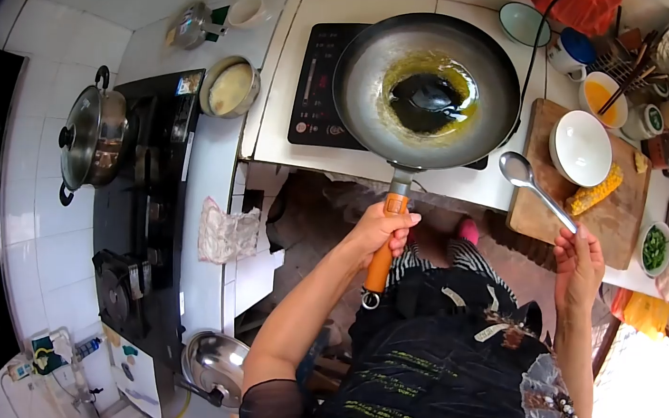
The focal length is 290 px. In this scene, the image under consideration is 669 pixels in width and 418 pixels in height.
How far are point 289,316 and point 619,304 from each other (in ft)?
4.044

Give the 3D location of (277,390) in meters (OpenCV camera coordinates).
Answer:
(-0.063, 0.178, 0.251)

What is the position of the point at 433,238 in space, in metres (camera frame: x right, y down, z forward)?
(0.459, 0.133, 1.300)

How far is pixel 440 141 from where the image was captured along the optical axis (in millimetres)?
505

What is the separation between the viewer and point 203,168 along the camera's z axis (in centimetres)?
69.2

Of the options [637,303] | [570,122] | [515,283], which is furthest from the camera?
[515,283]

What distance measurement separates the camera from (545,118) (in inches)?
19.11

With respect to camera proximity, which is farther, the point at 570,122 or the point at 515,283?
the point at 515,283

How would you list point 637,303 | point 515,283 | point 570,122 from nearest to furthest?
point 570,122, point 637,303, point 515,283

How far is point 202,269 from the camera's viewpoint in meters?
0.719

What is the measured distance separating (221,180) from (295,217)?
78.6 cm

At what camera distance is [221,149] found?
67.9 cm

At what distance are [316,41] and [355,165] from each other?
1.002 ft

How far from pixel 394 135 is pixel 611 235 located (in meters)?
0.557

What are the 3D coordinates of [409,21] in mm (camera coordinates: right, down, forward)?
(128, -372, 473)

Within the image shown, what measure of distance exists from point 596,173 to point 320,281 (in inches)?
22.48

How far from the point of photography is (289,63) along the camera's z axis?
641 millimetres

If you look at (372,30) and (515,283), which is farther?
(515,283)

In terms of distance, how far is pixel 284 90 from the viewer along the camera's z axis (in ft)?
2.118

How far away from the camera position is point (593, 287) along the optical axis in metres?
0.248

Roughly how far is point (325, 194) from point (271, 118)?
2.395 ft

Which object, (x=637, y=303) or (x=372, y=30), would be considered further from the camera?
(x=637, y=303)

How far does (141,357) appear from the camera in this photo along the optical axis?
0.875 metres
